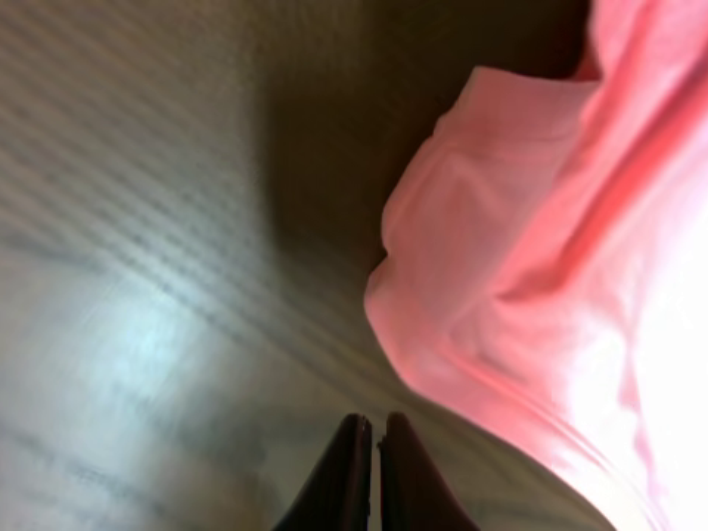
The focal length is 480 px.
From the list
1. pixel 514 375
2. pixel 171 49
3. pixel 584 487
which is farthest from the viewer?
pixel 584 487

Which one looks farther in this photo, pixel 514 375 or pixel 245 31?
pixel 514 375

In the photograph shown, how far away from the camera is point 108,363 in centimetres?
16.5

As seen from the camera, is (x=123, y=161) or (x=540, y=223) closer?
(x=123, y=161)

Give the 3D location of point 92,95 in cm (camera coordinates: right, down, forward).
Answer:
(-7.8, -5.1, 14.4)

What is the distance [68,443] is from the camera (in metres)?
0.170

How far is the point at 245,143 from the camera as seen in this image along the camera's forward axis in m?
0.154

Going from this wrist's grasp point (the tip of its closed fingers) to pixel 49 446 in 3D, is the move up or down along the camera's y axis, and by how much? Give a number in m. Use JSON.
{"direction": "down", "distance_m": 0.030}

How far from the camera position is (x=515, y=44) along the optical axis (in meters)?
0.160

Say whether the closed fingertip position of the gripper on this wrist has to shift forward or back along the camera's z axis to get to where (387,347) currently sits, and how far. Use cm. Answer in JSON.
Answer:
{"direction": "forward", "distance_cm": 8.6}

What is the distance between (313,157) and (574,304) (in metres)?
0.116

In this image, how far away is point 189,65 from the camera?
5.74 inches

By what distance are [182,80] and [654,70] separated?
0.163 meters

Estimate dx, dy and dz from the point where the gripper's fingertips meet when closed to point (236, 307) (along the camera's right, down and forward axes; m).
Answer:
(-0.042, -0.019, 0.073)

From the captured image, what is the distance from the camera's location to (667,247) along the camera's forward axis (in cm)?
18.8

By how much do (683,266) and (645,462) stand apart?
96mm

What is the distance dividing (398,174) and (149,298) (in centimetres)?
9.4

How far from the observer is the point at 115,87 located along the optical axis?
0.144 metres

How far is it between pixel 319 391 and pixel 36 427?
3.87 inches

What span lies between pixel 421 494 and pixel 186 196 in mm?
124

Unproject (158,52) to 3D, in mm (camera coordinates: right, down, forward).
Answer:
(-58, -63, 143)

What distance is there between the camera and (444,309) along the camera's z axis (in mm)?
177

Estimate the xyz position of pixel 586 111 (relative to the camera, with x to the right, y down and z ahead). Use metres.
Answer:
(0.082, -0.054, 0.166)

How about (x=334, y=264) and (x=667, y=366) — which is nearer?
(x=334, y=264)

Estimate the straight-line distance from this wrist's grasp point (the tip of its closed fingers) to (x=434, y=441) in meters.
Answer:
0.114

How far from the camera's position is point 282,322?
0.565 feet

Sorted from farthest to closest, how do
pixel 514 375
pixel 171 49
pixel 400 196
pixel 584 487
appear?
pixel 584 487 > pixel 514 375 > pixel 400 196 > pixel 171 49
